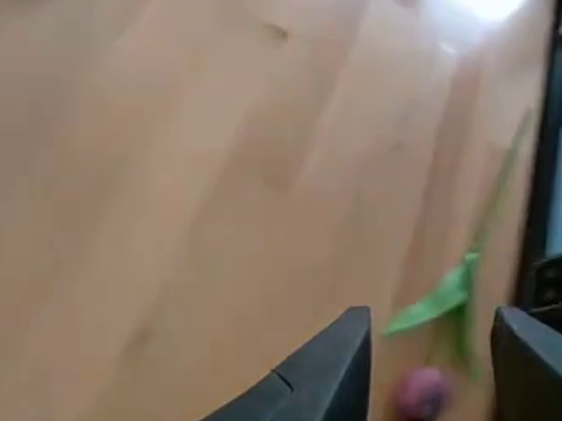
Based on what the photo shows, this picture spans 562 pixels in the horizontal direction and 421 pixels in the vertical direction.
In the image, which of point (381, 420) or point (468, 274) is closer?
point (381, 420)

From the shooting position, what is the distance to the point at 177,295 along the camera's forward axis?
12.51 inches

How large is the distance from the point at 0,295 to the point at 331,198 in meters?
0.20

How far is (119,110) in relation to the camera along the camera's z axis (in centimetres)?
35.3

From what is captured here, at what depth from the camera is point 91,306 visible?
30.3 centimetres

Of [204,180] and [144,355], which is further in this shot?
[204,180]

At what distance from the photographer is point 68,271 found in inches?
12.11

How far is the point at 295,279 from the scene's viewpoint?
342mm

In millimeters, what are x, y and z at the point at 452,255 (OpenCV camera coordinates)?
(131, 34, 385)

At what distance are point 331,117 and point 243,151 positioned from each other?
0.253 ft

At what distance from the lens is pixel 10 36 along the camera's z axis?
0.35 metres

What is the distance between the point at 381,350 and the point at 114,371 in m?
0.16

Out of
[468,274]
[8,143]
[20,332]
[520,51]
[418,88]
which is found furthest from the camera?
[520,51]

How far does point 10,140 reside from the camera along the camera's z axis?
0.33 meters

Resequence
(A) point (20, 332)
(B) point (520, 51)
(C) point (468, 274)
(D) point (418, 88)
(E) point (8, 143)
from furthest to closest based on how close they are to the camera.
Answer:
(B) point (520, 51) → (D) point (418, 88) → (C) point (468, 274) → (E) point (8, 143) → (A) point (20, 332)

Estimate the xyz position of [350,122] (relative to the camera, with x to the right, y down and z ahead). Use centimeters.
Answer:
(5.5, -6.8, 40.5)

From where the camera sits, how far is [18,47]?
0.35 m

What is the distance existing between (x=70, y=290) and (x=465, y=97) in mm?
347

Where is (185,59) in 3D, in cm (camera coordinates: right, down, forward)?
(-6.3, -10.4, 38.2)

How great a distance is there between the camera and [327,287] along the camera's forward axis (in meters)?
0.35

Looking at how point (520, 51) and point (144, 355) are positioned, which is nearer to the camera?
point (144, 355)

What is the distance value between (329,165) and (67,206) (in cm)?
17.0

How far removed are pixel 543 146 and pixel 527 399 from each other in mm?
446
